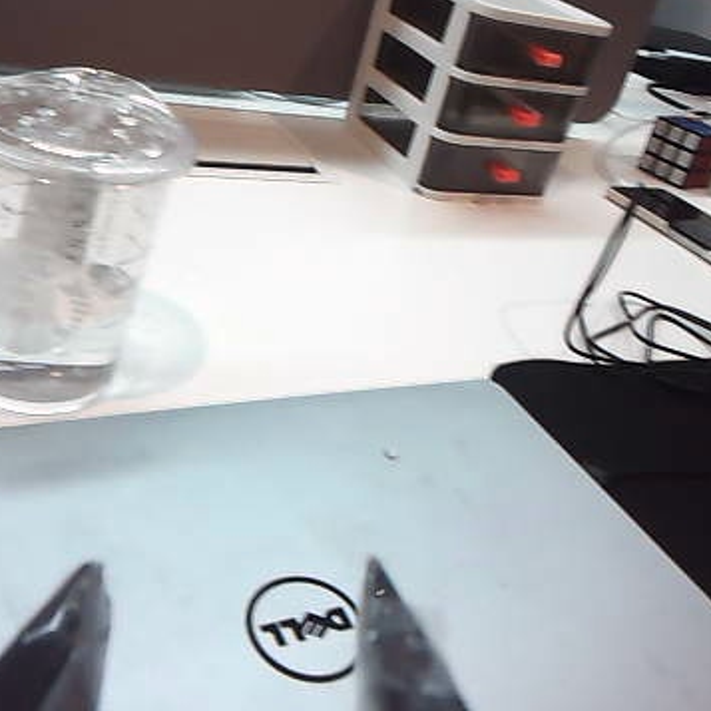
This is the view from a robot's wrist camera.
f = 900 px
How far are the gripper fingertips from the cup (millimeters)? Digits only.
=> 258
